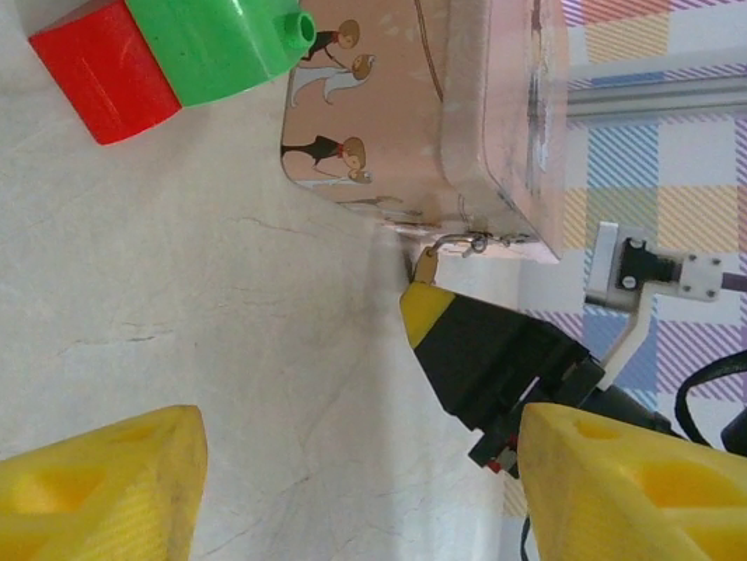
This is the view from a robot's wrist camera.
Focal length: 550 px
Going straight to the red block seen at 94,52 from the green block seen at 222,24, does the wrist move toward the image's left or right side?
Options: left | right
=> left
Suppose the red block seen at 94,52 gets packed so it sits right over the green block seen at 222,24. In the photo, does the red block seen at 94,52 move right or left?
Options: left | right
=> right
